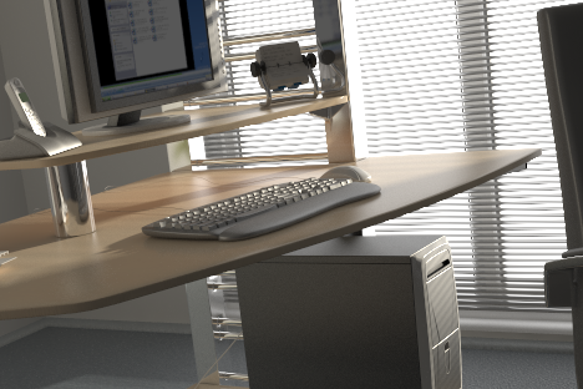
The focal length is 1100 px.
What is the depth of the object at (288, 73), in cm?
255.7
